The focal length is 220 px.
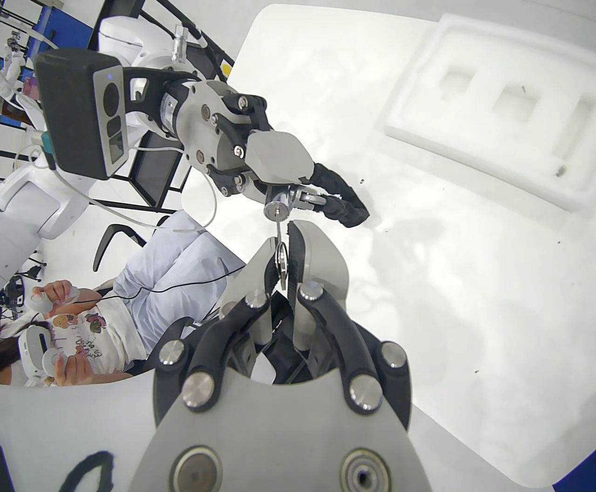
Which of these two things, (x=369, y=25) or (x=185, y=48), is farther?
(x=369, y=25)

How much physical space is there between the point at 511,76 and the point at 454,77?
0.081 m

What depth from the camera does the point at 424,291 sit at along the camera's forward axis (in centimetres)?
37.7

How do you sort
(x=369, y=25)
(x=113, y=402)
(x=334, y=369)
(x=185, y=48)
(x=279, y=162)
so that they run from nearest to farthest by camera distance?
(x=334, y=369), (x=279, y=162), (x=185, y=48), (x=113, y=402), (x=369, y=25)

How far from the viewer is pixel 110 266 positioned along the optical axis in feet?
7.017

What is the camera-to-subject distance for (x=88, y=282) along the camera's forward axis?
93.25 inches

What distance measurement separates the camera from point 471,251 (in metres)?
0.346

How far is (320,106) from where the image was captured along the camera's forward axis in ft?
1.556

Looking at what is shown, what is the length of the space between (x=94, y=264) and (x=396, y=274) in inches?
44.42

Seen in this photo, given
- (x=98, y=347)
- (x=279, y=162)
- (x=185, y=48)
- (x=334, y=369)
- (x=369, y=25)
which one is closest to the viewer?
(x=334, y=369)

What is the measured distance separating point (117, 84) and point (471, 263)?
1.565 feet

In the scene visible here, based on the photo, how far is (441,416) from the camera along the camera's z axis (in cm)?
35.4

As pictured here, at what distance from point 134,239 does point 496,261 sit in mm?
1186

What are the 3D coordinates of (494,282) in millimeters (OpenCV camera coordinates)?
(324, 72, 330)

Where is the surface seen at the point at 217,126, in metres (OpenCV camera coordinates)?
(-0.057, -0.085, 0.169)

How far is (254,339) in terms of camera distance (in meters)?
0.084

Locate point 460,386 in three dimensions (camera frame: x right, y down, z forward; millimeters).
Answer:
(285, 251, 344)

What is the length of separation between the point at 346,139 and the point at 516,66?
11.15 inches

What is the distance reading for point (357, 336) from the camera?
2.80 inches

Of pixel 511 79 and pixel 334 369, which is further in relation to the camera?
pixel 511 79

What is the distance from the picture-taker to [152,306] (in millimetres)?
759

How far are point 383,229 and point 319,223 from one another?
0.129 m

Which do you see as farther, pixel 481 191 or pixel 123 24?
pixel 481 191
